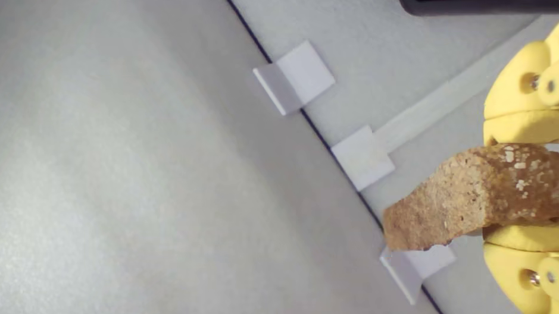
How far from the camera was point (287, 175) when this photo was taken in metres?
0.56

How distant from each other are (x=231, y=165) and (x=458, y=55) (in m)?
0.37

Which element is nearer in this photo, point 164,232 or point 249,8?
point 164,232

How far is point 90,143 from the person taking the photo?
45.8cm

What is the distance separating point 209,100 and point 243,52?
0.12 metres

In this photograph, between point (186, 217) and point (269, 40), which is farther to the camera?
point (269, 40)

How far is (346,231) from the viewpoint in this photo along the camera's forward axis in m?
0.58

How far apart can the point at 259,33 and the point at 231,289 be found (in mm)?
392

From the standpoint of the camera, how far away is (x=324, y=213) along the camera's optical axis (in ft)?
1.88

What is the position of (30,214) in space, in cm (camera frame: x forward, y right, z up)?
(40.6, -23.9, -5.5)

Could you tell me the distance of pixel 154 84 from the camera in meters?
0.52

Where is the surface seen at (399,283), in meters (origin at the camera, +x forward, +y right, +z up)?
(0.599, 0.161, -0.170)

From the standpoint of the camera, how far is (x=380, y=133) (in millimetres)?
656

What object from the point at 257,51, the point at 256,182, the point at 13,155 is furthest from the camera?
the point at 257,51

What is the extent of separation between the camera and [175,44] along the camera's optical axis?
22.11 inches

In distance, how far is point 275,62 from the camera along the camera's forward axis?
0.67 m

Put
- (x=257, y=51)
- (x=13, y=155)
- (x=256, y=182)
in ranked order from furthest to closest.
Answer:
1. (x=257, y=51)
2. (x=256, y=182)
3. (x=13, y=155)

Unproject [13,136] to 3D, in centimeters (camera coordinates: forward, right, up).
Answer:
(43.1, -26.9, 2.1)

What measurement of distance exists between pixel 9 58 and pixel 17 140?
9.8cm

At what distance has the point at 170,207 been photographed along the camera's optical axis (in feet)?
1.51

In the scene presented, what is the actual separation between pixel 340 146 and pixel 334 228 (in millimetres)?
136

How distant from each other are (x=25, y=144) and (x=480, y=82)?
1.931ft

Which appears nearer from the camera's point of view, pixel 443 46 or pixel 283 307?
pixel 283 307
